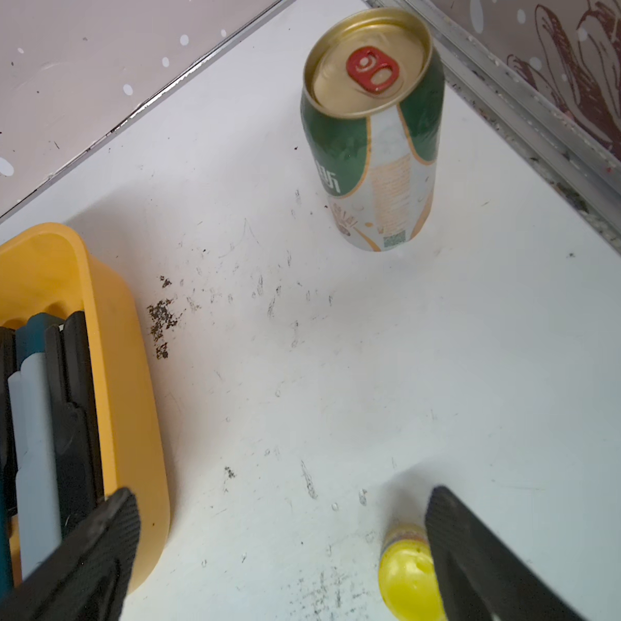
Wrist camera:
Q: What tool-frame translation puts the tip on the yellow cap?
A. right by 5.6 centimeters, down by 8.8 centimeters and forward by 3.0 centimeters B. right by 5.6 centimeters, up by 8.8 centimeters and forward by 3.0 centimeters C. left by 5.6 centimeters, down by 8.8 centimeters and forward by 3.0 centimeters D. left by 5.6 centimeters, up by 8.8 centimeters and forward by 3.0 centimeters
A: A
Q: how far is the can seen at column 372, row 93 in front of gripper along the direction its pointing
A. 1.1 centimeters B. 10.4 centimeters C. 2.4 centimeters D. 5.0 centimeters
A: B
Q: is the can seen at column 372, row 93 left of the jaws
A. Yes B. No
A: B
